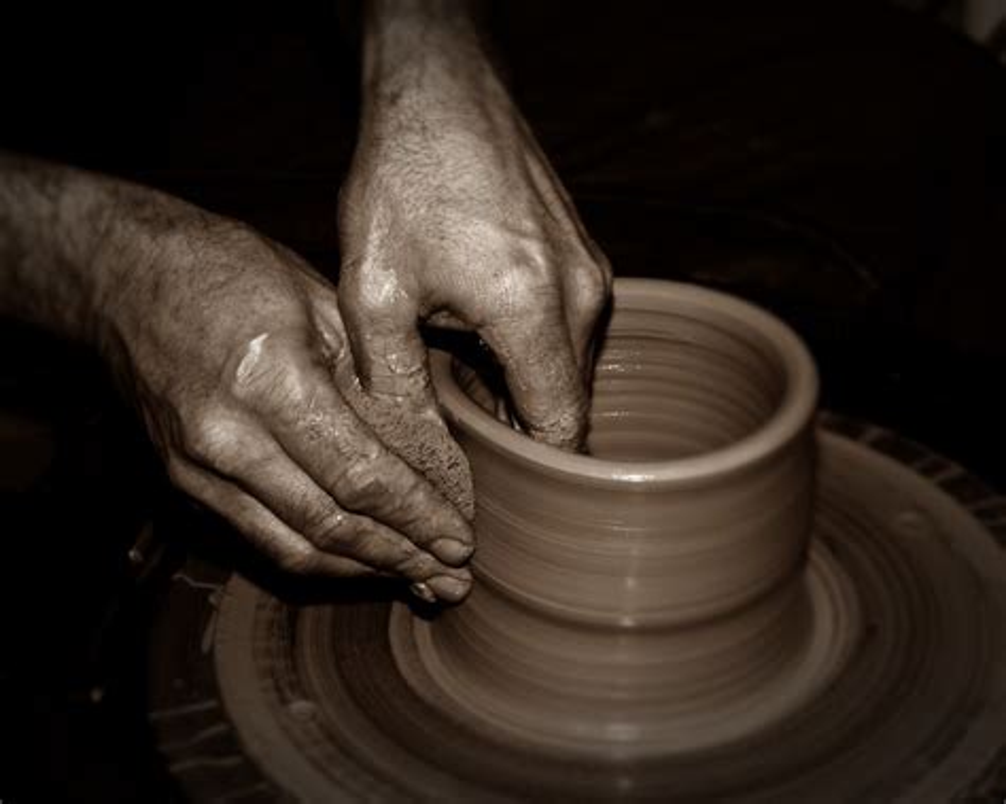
Looking at this photo, what's the depth of the clay vessel? Measure in metres. Answer in JSON.
=> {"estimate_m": 0.715}
Before the grasp: does the clay vessel fit within a 0.3 metres grip aperture? Answer in JSON.
=> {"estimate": true}
